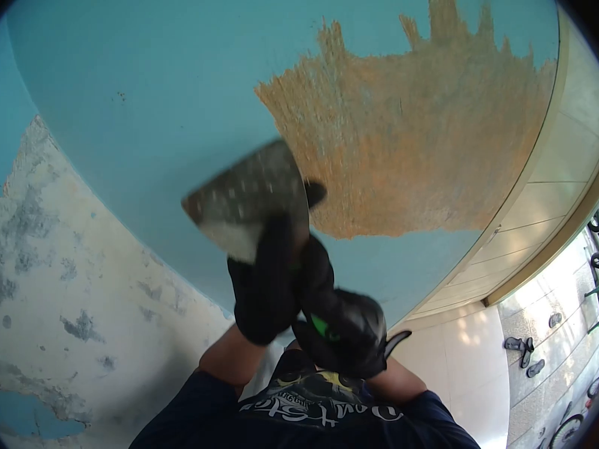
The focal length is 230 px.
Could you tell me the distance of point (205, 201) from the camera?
0.577 feet

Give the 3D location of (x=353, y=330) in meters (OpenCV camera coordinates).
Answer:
(0.051, 0.096, 0.192)

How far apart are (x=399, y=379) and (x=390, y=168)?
0.303 m

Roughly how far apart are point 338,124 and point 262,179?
0.083 metres

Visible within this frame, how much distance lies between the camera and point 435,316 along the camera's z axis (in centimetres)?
120.2

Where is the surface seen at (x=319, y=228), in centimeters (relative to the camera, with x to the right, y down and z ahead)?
(2.6, 0.5, 30.4)

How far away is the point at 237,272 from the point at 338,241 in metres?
0.179

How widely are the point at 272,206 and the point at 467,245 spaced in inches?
16.78

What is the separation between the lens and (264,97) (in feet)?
0.536

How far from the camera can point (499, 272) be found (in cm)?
99.7

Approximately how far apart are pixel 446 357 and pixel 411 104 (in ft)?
5.677

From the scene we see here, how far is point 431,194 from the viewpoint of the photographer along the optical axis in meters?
0.263

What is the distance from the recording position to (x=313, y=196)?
187mm

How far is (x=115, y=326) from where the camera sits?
21.4cm

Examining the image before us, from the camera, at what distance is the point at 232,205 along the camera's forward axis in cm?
17.9

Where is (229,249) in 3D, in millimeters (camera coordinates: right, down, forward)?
(-59, 21, 189)

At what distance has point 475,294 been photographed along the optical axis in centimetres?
116.9

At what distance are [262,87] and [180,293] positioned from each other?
0.400 meters

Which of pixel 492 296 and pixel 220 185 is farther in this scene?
pixel 492 296
